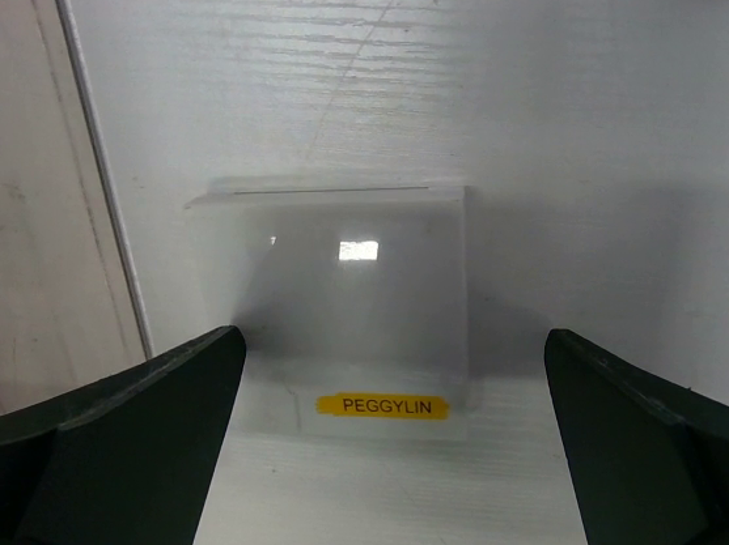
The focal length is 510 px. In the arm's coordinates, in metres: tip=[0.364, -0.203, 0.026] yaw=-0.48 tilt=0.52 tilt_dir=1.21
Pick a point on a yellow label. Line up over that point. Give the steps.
Yellow label: at (347, 404)
Where the gripper would land: (394, 336)
Error right in the image ≈ -0.014 m
Error up in the image ≈ -0.022 m
Image right, in the arm's axes = (cos(yaw), sin(yaw)) = (cos(-0.48), sin(-0.48)) = (0.887, -0.462)
Image up, in the arm's axes = (-sin(yaw), cos(yaw)) = (0.462, 0.887)
Move = error right × image right + error up × image up = -0.014 × (0.887, -0.462) + (-0.022) × (0.462, 0.887) = (-0.023, -0.013) m
Goal = tip + move = (0.364, -0.203) + (-0.023, -0.013) = (0.341, -0.216) m
Length of the move = √((-0.023)² + (-0.013)²) = 0.026 m
Lined up to begin with (within 0.02 m)? 0.026 ≥ 0.02, so no
